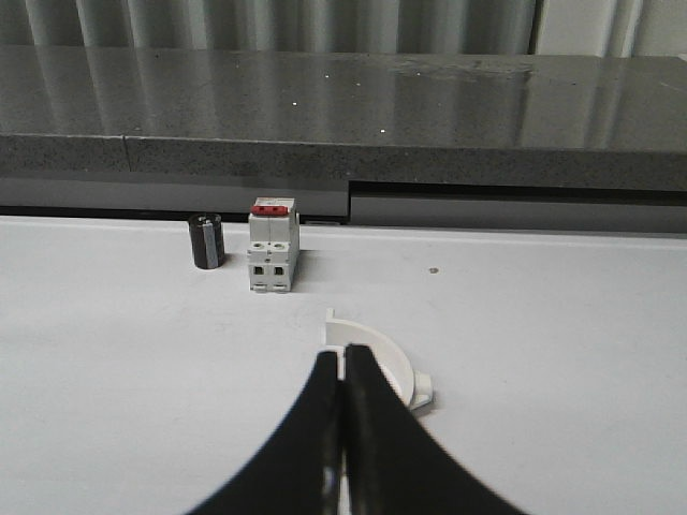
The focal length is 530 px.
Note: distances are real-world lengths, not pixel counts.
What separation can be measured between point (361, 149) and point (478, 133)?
0.130 meters

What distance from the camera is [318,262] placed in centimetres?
50.7

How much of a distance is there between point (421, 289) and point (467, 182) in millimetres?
137

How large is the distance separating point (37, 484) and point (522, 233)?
0.471 m

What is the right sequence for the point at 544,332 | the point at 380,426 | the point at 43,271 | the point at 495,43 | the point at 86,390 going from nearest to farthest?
the point at 380,426 → the point at 86,390 → the point at 544,332 → the point at 43,271 → the point at 495,43

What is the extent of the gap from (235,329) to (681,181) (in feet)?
1.463

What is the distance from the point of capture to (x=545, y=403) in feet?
1.144

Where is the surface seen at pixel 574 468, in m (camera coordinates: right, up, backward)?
(0.134, -0.128, -0.305)

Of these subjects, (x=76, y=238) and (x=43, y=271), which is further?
(x=76, y=238)

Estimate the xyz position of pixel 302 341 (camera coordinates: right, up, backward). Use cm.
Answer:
(-2.9, -7.4, -40.5)

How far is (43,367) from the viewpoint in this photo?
37.9 centimetres

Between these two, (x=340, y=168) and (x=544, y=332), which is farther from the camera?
(x=340, y=168)

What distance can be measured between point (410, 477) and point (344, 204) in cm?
50.8

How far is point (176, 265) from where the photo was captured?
50.2cm

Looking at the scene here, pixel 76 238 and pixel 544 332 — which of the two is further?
pixel 76 238

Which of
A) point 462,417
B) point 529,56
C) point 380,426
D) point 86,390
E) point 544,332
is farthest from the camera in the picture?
point 529,56

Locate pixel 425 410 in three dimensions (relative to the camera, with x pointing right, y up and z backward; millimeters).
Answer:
(55, -107, -343)

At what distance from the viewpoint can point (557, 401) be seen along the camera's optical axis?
35.0 cm

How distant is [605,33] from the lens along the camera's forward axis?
102.2 centimetres

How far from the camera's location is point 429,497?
2.47 inches

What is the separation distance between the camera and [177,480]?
0.978 ft

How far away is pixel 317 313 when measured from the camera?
1.427 ft
